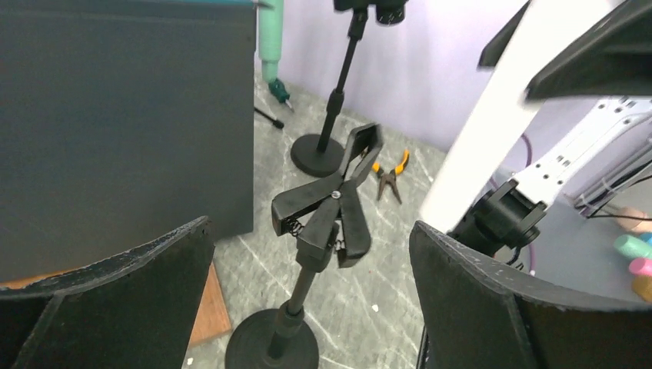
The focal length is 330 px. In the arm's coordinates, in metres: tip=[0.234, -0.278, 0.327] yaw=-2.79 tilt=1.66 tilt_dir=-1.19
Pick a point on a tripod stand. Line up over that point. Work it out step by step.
Tripod stand: at (272, 342)
Going straight down, the gripper lands at: (309, 232)
Gap right in the picture ≈ 0.003 m
Gap up in the picture ≈ 0.029 m, ignoring height (the point only appears below the landing spot because of the viewpoint)
Picture right, in the arm's axes = (cos(yaw), sin(yaw)) = (cos(-2.79), sin(-2.79)) = (-0.939, -0.344)
Picture up, in the arm's axes = (-sin(yaw), cos(yaw)) = (0.344, -0.939)
Move = gap right * picture right + gap up * picture up = 0.003 * (-0.939, -0.344) + 0.029 * (0.344, -0.939) = (0.007, -0.028) m
Target = tip + move = (0.234, -0.278) + (0.007, -0.028) = (0.241, -0.306) m
Distance to move = sqrt(0.007^2 + (-0.028)^2) = 0.029 m
Lined up to begin with (within 0.02 m)? 0.029 >= 0.02, so no
